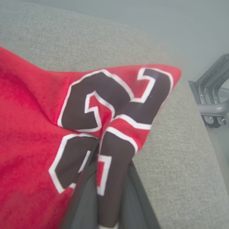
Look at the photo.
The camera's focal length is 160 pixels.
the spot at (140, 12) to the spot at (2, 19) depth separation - 28.0 centimetres
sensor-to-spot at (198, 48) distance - 57.1 centimetres
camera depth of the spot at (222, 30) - 52.3 centimetres
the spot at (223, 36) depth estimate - 54.1 centimetres
